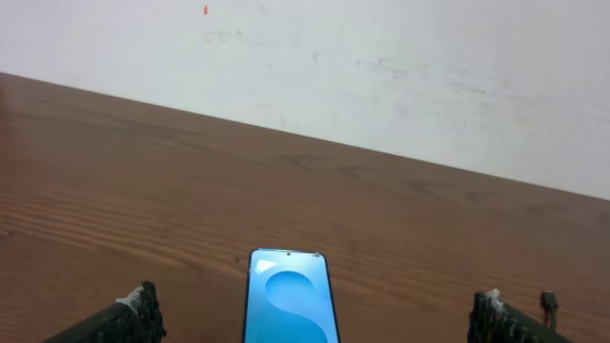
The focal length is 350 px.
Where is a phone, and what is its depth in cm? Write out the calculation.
Position in the image: (291, 338)
Edge pixels: (245, 316), (334, 316)
Apparent size = 334 - 245 = 89 px
Real size: about 7.3 cm
Depth = focal length * real size / apparent size = 350 * 7.3 / 89 = 28.7 cm
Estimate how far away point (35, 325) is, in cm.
24.2
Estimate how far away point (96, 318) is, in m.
0.078
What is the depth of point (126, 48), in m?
0.545
